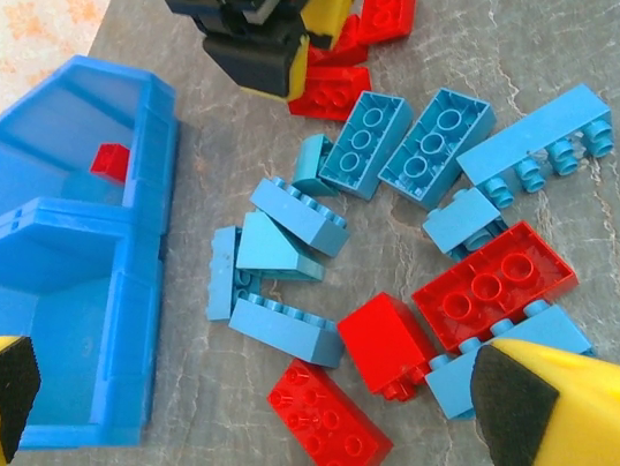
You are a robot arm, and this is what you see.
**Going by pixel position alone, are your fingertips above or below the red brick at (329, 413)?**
The fingertips appear above the red brick at (329, 413) in the picture.

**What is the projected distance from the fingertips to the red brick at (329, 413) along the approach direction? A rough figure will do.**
92 mm.

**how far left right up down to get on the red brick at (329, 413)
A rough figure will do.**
Needs 39 mm to the right and 134 mm down to point at the red brick at (329, 413).

